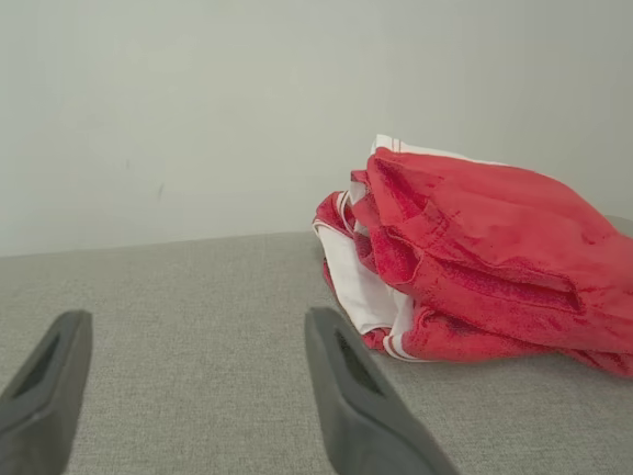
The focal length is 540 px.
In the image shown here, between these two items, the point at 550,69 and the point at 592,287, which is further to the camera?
the point at 550,69

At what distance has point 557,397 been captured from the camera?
269mm

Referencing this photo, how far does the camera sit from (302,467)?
22.9cm

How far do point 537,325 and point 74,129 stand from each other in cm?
46.8

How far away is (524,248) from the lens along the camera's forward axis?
27.9cm

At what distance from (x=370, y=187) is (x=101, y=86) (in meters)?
0.331

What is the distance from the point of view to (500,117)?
583 mm

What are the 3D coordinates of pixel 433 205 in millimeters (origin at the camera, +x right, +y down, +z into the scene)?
(61, -16, 304)

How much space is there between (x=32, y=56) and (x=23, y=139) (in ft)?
0.285

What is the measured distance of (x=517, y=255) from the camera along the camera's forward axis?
0.901 feet

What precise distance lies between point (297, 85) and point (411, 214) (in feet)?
0.938

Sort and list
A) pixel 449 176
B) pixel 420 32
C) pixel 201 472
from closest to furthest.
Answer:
1. pixel 201 472
2. pixel 449 176
3. pixel 420 32

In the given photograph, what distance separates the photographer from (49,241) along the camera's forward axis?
58.1 cm

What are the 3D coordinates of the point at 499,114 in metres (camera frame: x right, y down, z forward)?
(0.178, -0.121, 0.582)

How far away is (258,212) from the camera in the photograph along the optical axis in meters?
0.596

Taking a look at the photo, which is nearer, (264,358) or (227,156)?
(264,358)

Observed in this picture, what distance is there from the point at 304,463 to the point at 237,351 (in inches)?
3.31

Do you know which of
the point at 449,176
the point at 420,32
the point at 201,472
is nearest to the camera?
the point at 201,472

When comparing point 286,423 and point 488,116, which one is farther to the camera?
point 488,116

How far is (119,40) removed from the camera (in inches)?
20.09

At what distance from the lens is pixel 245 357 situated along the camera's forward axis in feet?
0.965

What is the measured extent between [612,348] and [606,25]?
16.09 inches

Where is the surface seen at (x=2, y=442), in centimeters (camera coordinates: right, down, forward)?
(-4.3, 2.8, 6.6)
